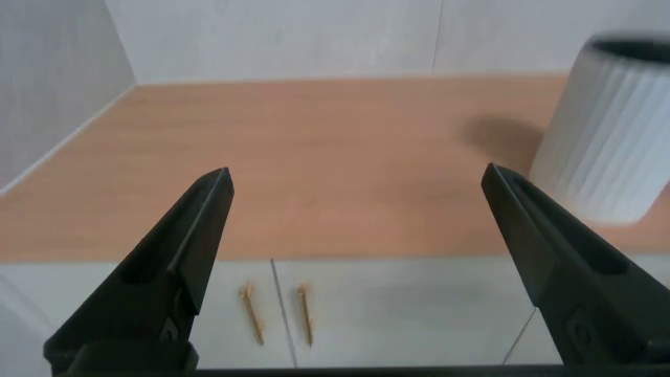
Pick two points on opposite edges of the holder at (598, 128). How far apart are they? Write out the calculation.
Actual size ≈ 23.1 cm
Edge pixels: (598, 35), (598, 222)
Size in the image = 222 − 35 = 187 px
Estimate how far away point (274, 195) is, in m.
0.500
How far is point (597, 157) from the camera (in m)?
0.400
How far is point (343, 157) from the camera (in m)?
0.575
